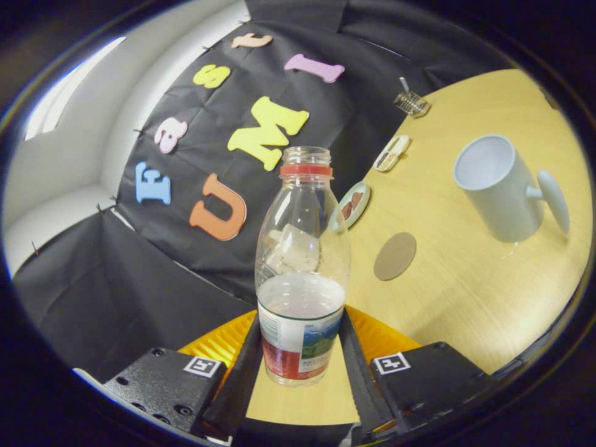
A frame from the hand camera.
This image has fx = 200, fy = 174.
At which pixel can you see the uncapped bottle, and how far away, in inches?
(302, 267), 3.8 in
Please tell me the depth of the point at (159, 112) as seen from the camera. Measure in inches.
37.0 in
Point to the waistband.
no waistband in view
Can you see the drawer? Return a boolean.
false
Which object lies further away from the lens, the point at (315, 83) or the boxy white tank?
no boxy white tank in view
